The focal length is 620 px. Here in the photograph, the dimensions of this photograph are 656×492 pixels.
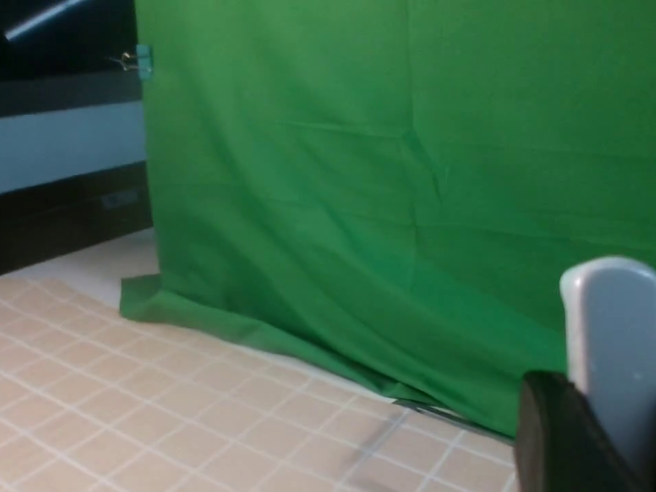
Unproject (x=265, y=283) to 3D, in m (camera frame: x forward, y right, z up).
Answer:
(0.582, -0.058, -0.035)

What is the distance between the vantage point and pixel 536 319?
17.04 inches

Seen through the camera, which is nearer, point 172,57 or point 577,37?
point 577,37

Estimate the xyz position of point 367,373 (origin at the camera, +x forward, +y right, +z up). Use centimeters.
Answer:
(53.0, 3.4, -11.0)

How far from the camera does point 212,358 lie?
1.915 feet

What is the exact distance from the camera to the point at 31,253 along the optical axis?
88.1 centimetres

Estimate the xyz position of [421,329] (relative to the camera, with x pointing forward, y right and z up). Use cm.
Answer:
(48.5, 7.4, -6.6)

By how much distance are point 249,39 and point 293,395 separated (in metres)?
0.298

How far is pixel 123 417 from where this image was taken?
0.503m

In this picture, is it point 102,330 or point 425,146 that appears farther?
point 102,330

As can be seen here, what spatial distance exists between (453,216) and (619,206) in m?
0.116

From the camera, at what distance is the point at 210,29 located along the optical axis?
54.8cm

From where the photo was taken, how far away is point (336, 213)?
517 mm

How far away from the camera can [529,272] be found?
0.428m

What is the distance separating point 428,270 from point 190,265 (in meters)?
0.274

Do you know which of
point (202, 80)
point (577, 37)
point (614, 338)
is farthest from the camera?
point (202, 80)

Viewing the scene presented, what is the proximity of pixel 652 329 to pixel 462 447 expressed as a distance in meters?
0.367

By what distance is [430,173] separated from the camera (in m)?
0.454

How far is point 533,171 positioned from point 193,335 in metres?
0.376

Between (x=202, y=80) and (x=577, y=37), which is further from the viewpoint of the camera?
(x=202, y=80)

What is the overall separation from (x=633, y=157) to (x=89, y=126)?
813 millimetres

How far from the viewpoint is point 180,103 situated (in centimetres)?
59.5

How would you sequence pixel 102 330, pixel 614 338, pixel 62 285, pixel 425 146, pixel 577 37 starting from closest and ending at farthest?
1. pixel 614 338
2. pixel 577 37
3. pixel 425 146
4. pixel 102 330
5. pixel 62 285
